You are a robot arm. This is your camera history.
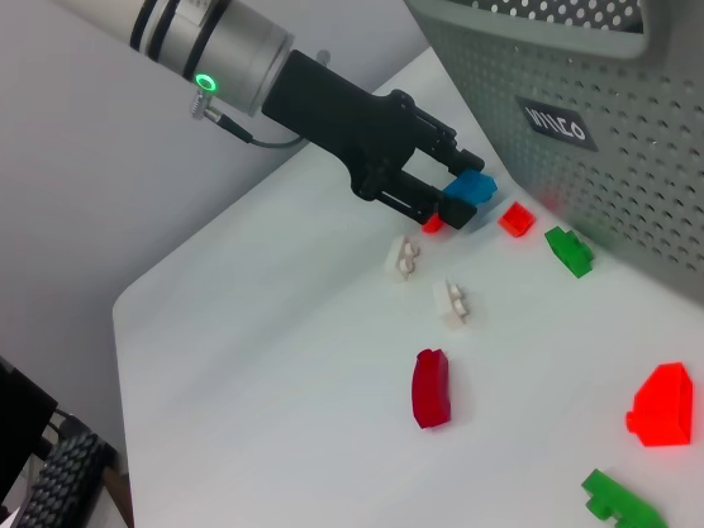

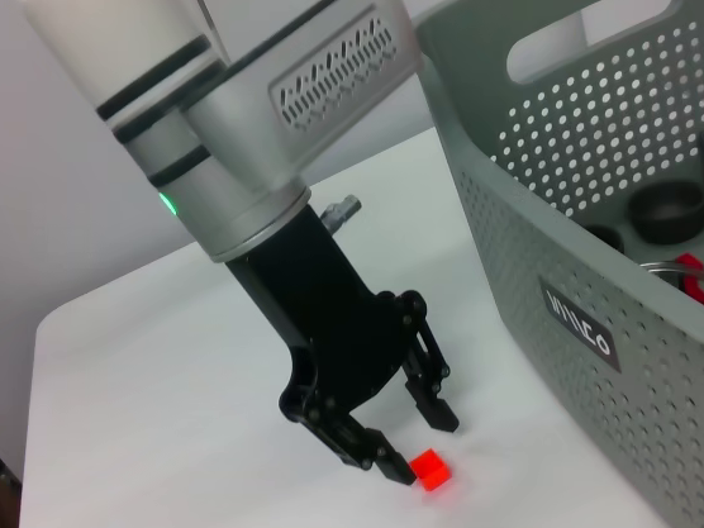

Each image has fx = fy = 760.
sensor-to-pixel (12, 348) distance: 78 cm
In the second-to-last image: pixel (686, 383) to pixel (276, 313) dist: 33 cm
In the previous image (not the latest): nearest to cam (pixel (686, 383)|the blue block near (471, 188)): pixel (686, 383)
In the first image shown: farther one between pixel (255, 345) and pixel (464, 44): pixel (255, 345)
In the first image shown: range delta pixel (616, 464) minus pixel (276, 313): -26 cm
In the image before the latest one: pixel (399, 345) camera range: 47 cm
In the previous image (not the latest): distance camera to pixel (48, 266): 80 cm
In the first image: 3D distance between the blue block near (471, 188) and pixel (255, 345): 20 cm
